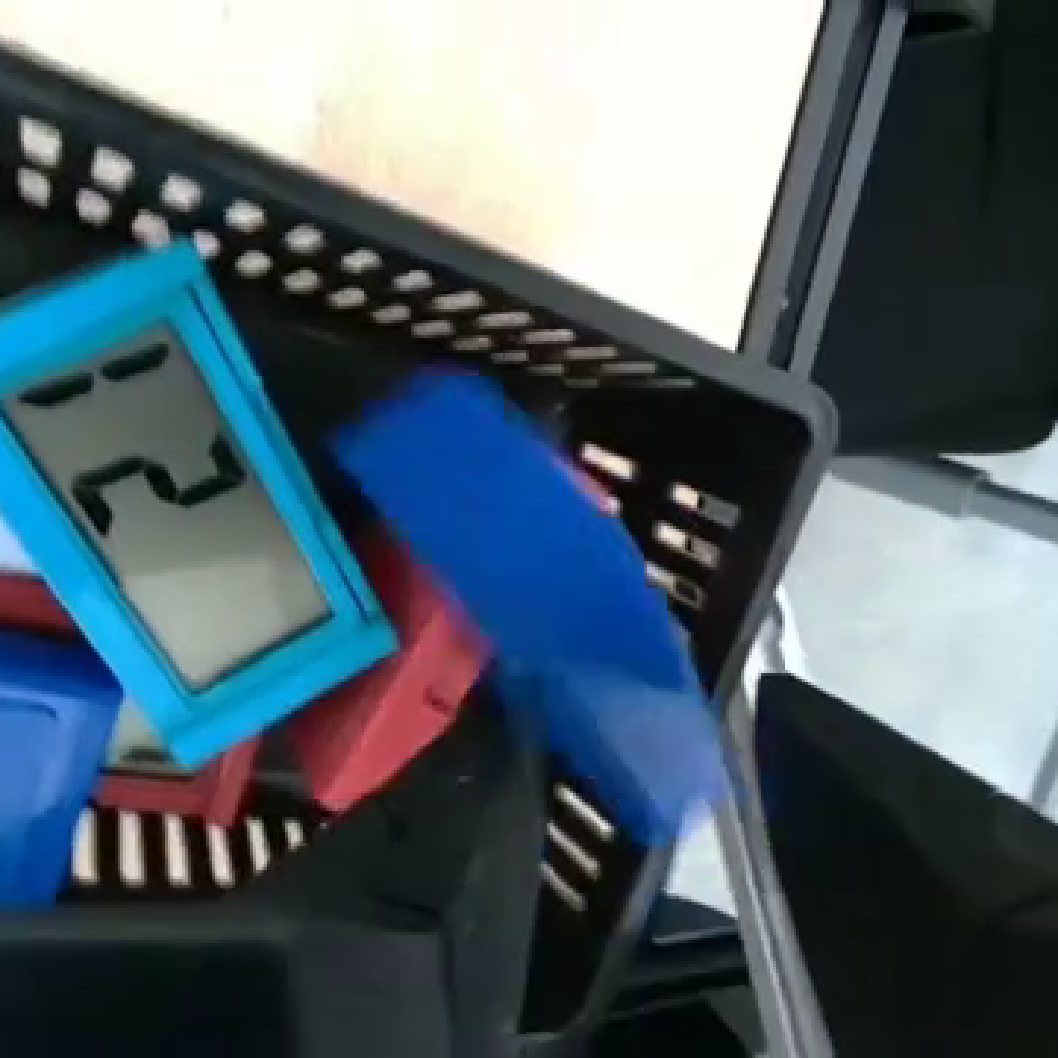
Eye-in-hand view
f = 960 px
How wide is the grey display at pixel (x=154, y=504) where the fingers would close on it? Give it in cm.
2.0 cm
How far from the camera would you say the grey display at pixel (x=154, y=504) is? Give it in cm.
11.2 cm
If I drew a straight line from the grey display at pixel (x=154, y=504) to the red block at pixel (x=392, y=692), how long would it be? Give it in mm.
40 mm
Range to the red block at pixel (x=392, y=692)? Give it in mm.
131 mm
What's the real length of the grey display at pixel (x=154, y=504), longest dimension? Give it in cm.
4.1 cm
